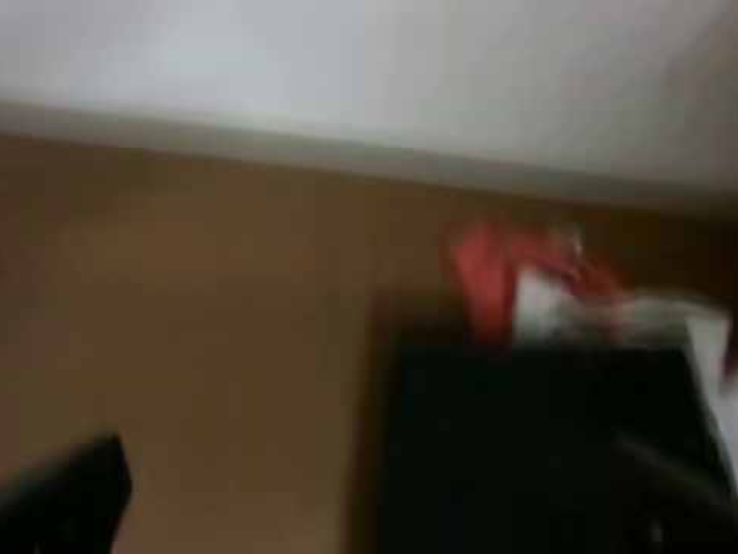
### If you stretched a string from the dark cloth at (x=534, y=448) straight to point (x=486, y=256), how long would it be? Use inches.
Just about 6.6 inches.

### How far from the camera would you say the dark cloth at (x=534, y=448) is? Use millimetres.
The depth is 374 millimetres.

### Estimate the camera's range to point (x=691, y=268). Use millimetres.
Depth: 520 millimetres.

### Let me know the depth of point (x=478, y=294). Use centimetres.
Depth: 44.5 centimetres.

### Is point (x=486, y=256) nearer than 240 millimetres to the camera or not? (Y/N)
N

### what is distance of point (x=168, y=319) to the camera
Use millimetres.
Close to 392 millimetres.

